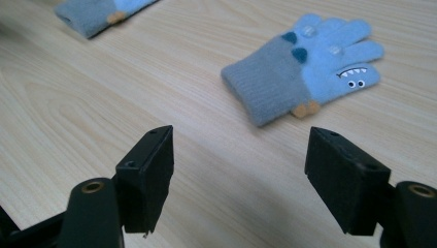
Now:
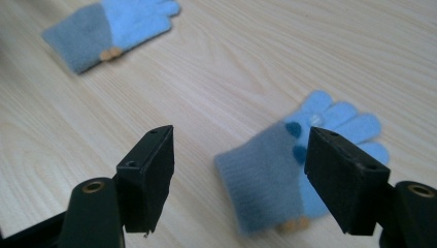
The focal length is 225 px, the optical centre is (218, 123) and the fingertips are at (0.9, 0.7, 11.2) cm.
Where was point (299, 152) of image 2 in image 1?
[298, 52]
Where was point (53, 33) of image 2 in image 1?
[64, 6]
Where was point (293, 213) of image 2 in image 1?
[301, 98]
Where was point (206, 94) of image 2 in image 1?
[206, 34]
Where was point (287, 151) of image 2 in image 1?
[286, 54]
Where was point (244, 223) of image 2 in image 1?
[257, 115]
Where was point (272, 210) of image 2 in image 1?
[281, 98]
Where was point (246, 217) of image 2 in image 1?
[258, 108]
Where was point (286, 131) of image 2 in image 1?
[282, 40]
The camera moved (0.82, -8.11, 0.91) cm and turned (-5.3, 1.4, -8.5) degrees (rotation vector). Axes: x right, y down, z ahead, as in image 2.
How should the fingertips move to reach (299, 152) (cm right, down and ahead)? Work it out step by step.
Match in image 1: (298, 52)
Lens distortion: small
Corrected for the turn = (298, 52) rotated by (5.3, -1.4, 8.5) degrees = (306, 42)
Disparity in y = 42 - 152 = -110 px
Pixels from centre = 42 - 123 = -81 px
Depth = (focal length * move down - pixels from centre * move ahead) / disparity = (225 * (-8.11) - (-81) * 0.91) / (-110) = (-1824.75 - (-73.71)) / (-110) = -1751.04 / (-110) = 15.9 cm
Right of the camera = (x - centre x) * depth / focal length = (299 - 218) * 15.9 / 225 = 5.7 cm
Down from the camera = (y - centre y) * depth / focal length = (152 - 123) * 15.9 / 225 = 2.0 cm
From the fingertips = (right, down, depth) - fingertips = (5.7, 2.0, 15.9) - (0.9, 0.7, 11.2) = (4.8, 1.3, 4.7) cm
Would the fingertips close on that exact spot? no
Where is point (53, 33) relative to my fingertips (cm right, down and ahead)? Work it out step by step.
Match in image 1: (64, 6)
Lens distortion: small
Corrected for the turn = (64, 6) rotated by (5.3, -1.4, 8.5) degrees = (68, -48)
Disparity in y = -48 - 33 = -81 px
Pixels from centre = -48 - 123 = -171 px
Depth = (focal length * move down - pixels from centre * move ahead) / disparity = (225 * (-8.11) - (-171) * 0.91) / (-81) = (-1824.75 - (-155.61)) / (-81) = -1669.14 / (-81) = 20.6 cm
Right of the camera: about -15.3 cm
Down from the camera: about -8.3 cm
From the fingertips = (right, down, depth) - fingertips = (-15.3, -8.3, 20.6) - (0.9, 0.7, 11.2) = (-16.2, -9.0, 9.4) cm
Would the fingertips close on that exact spot? no
